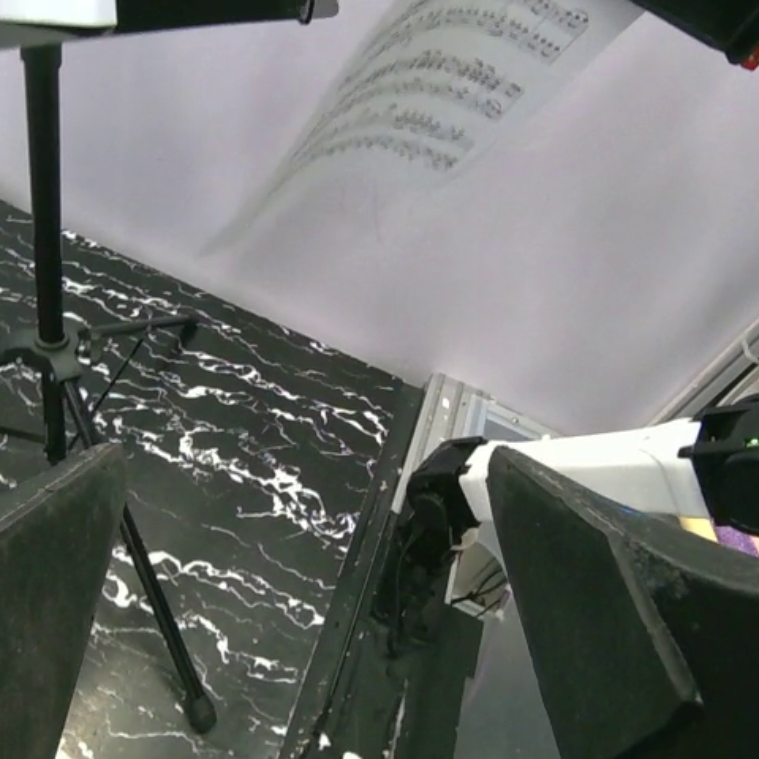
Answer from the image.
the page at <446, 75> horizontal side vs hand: right
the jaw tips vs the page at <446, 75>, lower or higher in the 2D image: lower
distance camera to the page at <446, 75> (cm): 33.2
